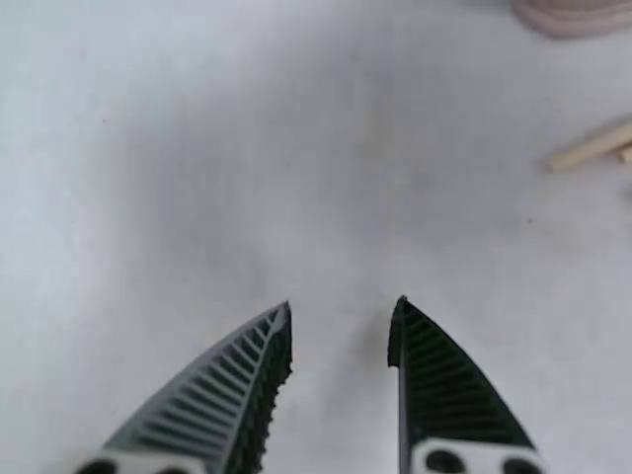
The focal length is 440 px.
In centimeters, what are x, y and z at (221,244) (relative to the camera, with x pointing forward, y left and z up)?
(19.0, 4.0, -0.3)

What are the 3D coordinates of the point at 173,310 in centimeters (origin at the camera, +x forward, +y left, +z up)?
(19.5, 6.2, -3.2)

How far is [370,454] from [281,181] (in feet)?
0.357

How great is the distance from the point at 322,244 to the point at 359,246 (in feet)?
0.050

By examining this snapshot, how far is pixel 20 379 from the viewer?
21.8 centimetres

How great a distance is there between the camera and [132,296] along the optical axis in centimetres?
20.0

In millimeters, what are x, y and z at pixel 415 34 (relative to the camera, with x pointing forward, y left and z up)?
(170, -38, 77)

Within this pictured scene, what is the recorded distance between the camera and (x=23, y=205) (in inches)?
8.84

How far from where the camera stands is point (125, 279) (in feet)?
0.662

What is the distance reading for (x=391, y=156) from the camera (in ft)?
0.552

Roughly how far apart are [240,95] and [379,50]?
61mm

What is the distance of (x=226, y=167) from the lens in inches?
7.51

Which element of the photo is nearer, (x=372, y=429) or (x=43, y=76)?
(x=372, y=429)

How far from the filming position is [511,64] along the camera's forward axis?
15.8 cm

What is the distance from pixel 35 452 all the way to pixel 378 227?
195 mm

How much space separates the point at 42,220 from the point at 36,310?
44 mm

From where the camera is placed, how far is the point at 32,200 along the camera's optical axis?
0.223 metres

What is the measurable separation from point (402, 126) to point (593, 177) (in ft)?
0.216

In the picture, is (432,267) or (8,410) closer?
(432,267)

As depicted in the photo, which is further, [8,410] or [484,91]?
[8,410]

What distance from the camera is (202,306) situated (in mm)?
193
